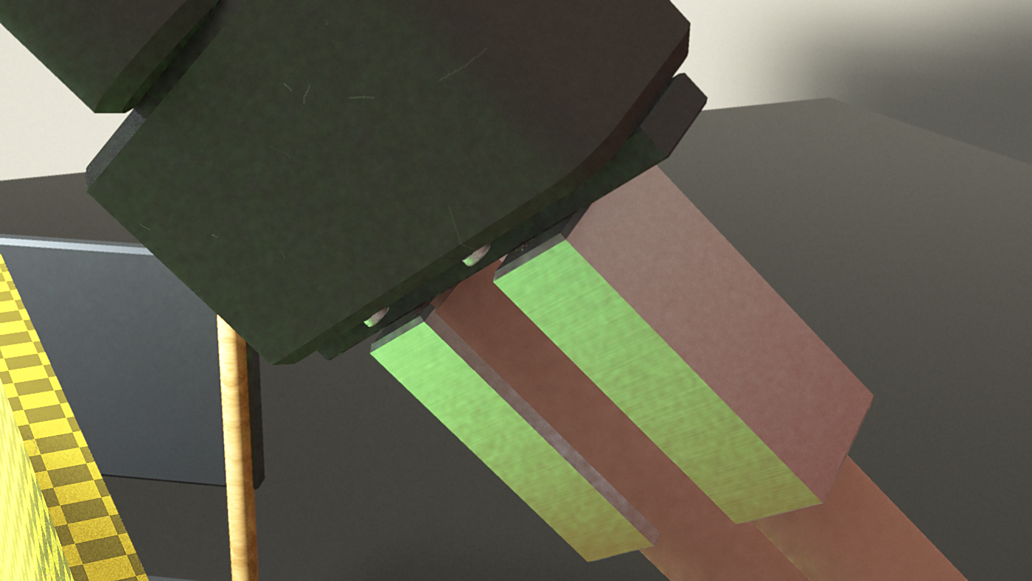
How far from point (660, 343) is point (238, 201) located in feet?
0.244

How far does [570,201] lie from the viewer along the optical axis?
8.34 inches

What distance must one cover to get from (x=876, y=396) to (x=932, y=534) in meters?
0.604

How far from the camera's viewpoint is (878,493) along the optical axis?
246 mm

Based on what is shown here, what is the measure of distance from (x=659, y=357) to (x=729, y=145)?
508.2 centimetres

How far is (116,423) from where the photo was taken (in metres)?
1.488

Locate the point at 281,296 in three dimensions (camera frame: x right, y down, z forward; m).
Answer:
(-0.041, 0.001, 0.249)

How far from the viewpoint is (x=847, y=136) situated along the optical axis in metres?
5.375

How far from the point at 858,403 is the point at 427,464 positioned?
260.7 centimetres

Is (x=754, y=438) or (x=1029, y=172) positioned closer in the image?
(x=754, y=438)

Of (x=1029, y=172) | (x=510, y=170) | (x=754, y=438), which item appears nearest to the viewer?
(x=510, y=170)

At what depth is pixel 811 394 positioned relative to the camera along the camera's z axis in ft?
0.750

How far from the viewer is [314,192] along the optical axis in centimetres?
22.2

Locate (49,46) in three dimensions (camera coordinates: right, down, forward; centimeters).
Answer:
(-7.0, -3.7, 21.3)

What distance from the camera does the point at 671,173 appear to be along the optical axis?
15.878 ft

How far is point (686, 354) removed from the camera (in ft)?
0.710

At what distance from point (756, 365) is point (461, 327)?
0.176 ft

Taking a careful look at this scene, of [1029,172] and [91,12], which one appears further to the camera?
[1029,172]

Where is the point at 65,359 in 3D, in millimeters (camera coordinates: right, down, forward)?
(-469, 72, 1470)

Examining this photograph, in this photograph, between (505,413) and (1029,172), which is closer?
(505,413)

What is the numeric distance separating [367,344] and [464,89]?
3.210m

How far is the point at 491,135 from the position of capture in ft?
0.629

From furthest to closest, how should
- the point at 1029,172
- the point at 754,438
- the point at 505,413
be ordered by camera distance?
the point at 1029,172 > the point at 505,413 > the point at 754,438
